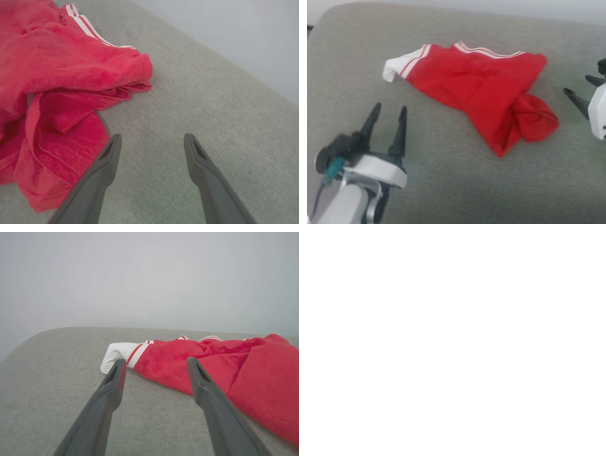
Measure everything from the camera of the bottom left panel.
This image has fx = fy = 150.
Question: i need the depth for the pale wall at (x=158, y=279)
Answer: About 47 centimeters.

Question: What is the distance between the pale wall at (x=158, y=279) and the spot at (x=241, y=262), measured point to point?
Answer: About 26 centimeters.

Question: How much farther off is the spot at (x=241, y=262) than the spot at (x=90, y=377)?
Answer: About 17 centimeters.

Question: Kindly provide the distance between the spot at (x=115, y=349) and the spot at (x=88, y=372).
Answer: About 8 centimeters.

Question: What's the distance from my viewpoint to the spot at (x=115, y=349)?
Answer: About 25 centimeters.

